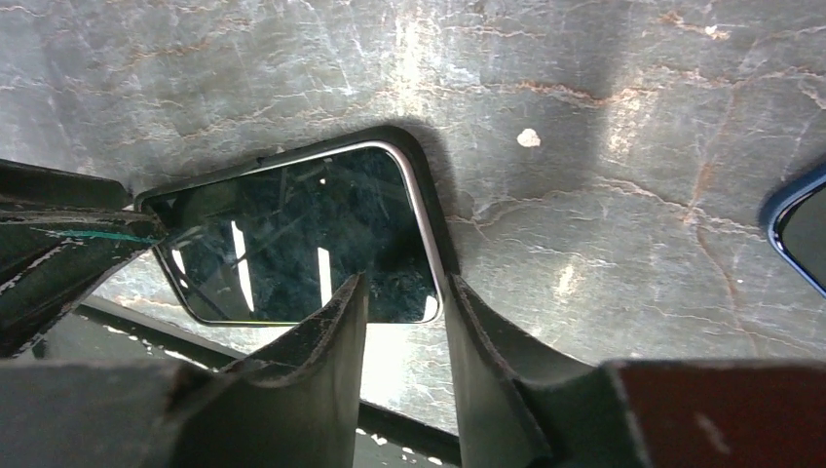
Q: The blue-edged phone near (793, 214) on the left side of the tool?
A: No.
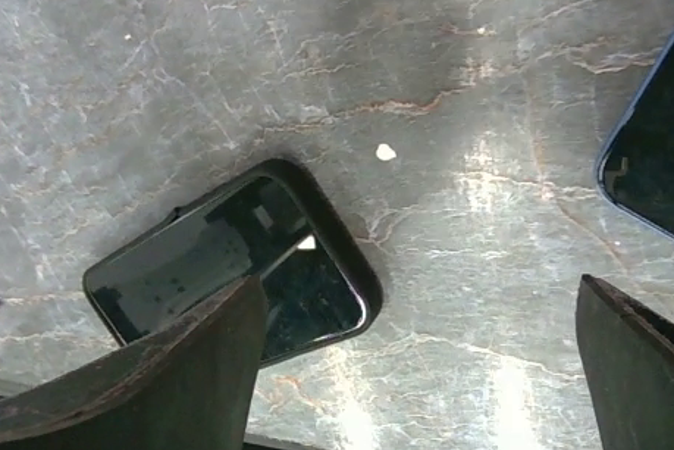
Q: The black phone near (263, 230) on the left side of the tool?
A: Yes.
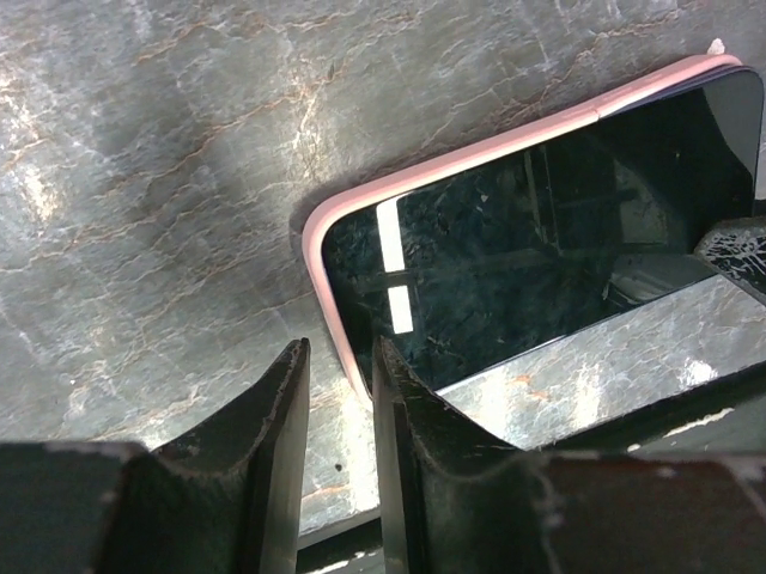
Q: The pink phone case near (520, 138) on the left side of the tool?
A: No.
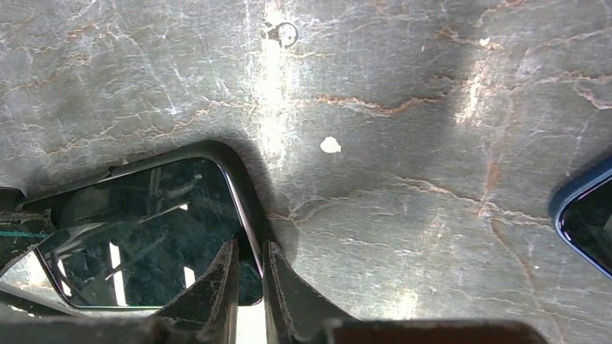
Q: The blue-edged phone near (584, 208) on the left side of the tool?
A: No.
